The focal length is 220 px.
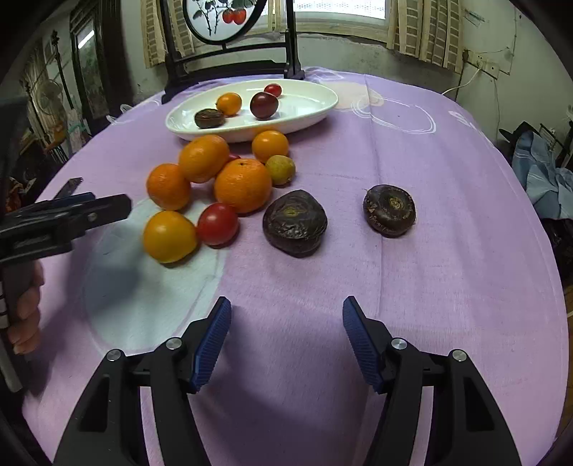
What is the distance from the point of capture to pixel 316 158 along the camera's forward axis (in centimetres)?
21.8

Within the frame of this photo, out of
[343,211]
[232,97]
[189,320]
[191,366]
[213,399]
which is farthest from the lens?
[232,97]

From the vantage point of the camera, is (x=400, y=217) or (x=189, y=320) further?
(x=400, y=217)

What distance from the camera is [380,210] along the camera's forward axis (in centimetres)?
15.1

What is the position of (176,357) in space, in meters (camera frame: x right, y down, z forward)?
(-0.041, 0.042, 0.066)

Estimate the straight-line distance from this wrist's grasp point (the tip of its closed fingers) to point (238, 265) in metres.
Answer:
0.046

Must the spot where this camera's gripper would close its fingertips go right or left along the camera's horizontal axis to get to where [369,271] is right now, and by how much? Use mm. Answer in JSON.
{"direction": "right", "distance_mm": 54}

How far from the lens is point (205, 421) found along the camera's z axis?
0.088 meters

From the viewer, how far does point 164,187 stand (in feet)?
0.512

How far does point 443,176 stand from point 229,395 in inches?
10.95

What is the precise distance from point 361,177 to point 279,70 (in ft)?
1.298

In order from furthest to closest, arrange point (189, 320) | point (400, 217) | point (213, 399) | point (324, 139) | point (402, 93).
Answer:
point (402, 93)
point (324, 139)
point (400, 217)
point (189, 320)
point (213, 399)

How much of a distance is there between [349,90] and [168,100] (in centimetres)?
47.0

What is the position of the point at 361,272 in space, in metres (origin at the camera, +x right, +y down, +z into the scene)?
(0.049, 0.019, 0.141)

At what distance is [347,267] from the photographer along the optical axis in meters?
0.144

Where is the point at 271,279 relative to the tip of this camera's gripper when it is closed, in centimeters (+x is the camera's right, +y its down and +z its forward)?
(-1.1, -1.4, 1.2)

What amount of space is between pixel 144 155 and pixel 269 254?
0.264 metres

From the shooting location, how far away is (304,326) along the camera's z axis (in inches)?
4.82

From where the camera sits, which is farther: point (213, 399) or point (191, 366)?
point (213, 399)

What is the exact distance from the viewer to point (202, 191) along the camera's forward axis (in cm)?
19.6

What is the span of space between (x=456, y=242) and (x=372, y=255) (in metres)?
0.081

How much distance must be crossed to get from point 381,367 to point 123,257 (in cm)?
20.3

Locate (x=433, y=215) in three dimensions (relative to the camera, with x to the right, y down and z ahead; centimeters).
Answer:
(12.9, -2.5, 16.4)

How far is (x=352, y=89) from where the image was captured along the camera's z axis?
0.343m

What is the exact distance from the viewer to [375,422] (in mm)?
84

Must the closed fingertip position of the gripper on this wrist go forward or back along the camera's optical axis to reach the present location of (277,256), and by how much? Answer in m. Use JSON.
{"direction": "forward", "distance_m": 0.022}

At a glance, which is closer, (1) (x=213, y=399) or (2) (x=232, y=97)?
(1) (x=213, y=399)
